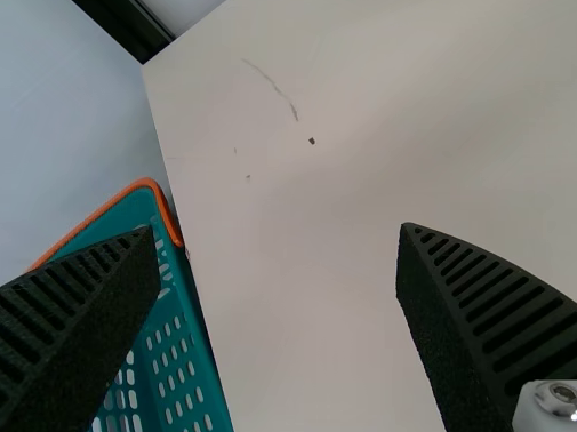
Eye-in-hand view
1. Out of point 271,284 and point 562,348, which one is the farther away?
point 271,284
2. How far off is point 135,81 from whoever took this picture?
~56.0 centimeters
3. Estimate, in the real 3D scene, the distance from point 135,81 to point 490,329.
~55.9 centimeters
